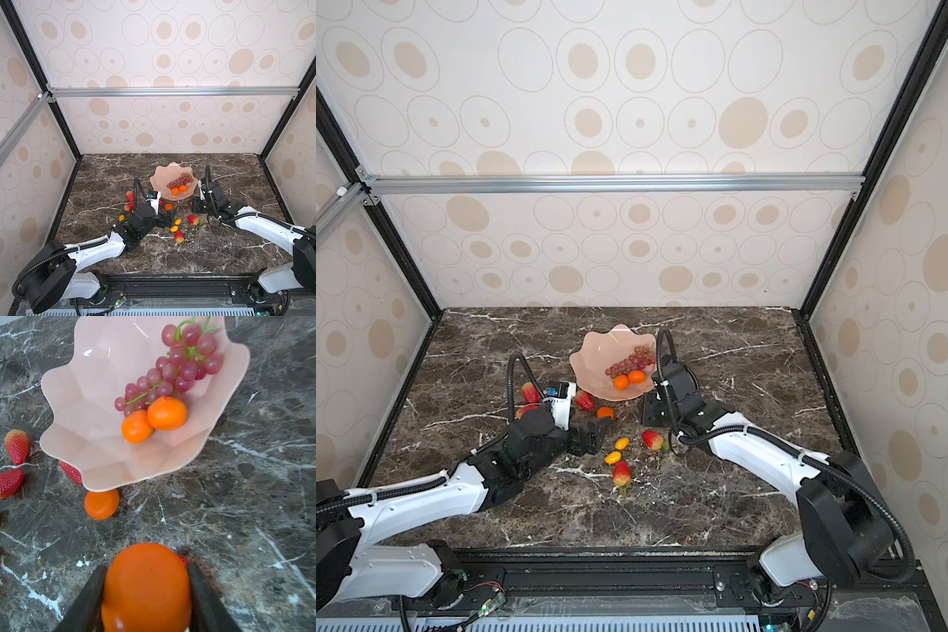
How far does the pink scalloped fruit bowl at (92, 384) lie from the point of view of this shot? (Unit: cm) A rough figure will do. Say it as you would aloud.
Twenty-seven centimetres
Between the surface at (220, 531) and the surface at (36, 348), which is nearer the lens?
The surface at (220, 531)
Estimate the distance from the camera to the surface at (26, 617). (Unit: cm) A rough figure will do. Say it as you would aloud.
Twenty-four centimetres
